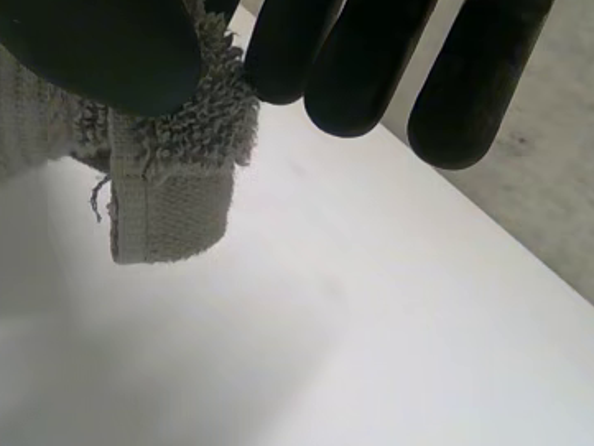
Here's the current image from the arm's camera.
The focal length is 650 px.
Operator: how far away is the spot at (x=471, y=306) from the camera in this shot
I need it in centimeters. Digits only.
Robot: 46.2
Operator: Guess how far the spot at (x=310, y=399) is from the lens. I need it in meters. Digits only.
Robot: 0.287
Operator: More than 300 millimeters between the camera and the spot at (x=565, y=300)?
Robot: yes
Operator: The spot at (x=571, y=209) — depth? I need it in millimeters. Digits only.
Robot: 627
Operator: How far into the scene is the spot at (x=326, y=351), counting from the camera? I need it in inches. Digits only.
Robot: 12.6
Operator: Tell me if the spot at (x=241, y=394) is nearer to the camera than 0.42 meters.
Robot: yes
